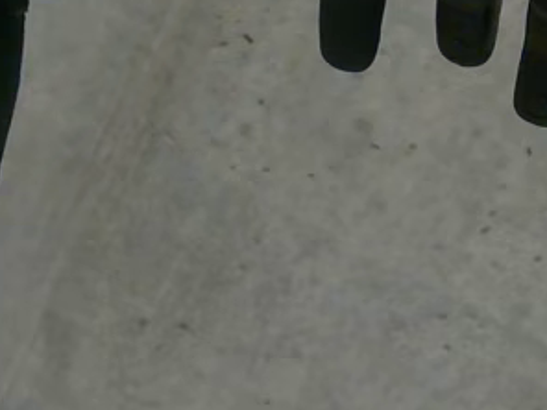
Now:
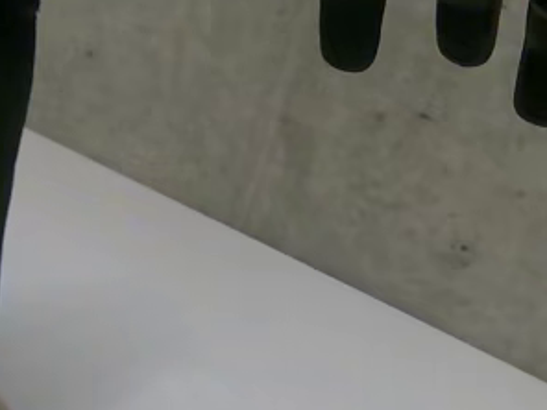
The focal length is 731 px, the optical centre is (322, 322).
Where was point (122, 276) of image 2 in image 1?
out of view
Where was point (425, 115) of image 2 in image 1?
[184, 325]
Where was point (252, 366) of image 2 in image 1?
out of view
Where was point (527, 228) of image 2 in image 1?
out of view
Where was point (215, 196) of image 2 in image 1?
out of view
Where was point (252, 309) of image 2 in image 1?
out of view
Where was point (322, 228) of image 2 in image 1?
out of view
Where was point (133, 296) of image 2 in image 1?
out of view
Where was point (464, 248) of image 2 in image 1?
out of view
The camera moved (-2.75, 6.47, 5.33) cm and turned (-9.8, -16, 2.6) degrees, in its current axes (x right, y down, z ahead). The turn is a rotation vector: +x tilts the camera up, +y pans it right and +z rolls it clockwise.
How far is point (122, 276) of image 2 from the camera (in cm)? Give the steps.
Match in image 1: out of view, so can't triangulate
Depth by eye ≈ 56.9 cm
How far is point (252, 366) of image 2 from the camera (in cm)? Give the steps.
Match in image 1: out of view, so can't triangulate
Depth by eye ≈ 50.9 cm
